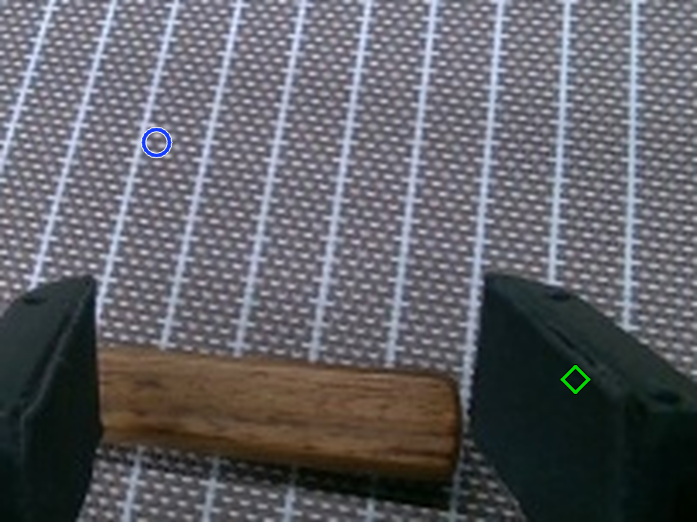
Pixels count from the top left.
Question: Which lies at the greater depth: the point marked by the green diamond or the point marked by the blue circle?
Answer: point marked by the blue circle

